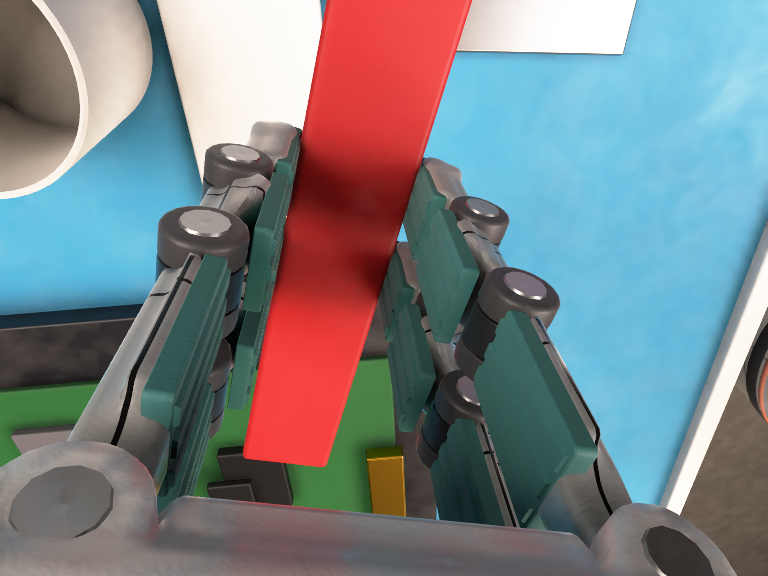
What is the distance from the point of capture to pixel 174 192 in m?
0.334

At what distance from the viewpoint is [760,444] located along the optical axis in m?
1.676

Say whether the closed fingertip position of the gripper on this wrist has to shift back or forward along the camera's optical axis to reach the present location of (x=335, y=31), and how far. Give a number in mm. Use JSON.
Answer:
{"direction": "back", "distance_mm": 20}

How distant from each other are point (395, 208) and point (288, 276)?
1.52 inches

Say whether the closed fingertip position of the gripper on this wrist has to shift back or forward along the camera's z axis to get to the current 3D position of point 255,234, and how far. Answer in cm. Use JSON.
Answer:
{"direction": "back", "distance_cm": 5.0}

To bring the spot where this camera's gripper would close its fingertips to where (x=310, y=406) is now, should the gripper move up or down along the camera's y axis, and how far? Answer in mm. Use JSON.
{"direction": "down", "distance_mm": 53}

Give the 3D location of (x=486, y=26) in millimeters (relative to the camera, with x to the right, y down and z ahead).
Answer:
(55, -140, 291)

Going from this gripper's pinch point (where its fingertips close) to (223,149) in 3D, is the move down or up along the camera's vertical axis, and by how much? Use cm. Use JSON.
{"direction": "up", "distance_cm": 2.0}

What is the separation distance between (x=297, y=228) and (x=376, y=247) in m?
0.024

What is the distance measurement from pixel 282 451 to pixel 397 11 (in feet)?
0.512

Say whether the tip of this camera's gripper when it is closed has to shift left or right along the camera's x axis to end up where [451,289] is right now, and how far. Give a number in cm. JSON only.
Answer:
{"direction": "right", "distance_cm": 2.5}

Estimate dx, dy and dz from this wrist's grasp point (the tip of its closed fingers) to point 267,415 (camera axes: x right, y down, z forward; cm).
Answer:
(-3.1, 5.7, 4.8)

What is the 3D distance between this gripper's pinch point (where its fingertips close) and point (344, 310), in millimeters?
30

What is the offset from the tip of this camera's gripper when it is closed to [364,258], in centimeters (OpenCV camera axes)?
(0.5, 0.2, 1.4)

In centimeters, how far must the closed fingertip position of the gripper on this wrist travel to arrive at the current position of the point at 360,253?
1.4

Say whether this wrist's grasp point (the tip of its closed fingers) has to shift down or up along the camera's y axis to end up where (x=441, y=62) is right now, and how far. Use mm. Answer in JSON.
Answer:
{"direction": "up", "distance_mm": 45}

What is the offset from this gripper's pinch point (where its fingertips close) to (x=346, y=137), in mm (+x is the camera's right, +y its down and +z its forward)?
(1, -29, -6)

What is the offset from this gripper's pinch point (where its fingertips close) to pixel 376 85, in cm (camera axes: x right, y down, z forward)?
(0.9, -4.0, -1.3)

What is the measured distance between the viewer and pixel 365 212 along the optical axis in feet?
0.506

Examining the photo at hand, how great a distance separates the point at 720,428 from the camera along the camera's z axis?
161.9 centimetres
